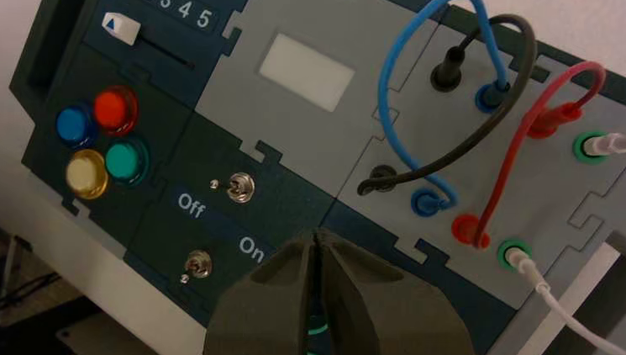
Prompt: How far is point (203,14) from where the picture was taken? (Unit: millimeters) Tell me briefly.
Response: 207 mm, roughly.

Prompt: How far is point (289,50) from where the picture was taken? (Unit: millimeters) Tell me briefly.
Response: 195 mm, roughly.

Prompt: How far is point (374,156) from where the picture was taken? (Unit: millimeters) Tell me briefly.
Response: 184 mm, roughly.

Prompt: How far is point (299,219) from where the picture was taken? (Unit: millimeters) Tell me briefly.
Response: 195 mm, roughly.

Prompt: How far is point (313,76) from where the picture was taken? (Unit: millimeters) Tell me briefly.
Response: 192 mm, roughly.

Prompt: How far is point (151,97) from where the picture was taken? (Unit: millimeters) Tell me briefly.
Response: 218 mm, roughly.

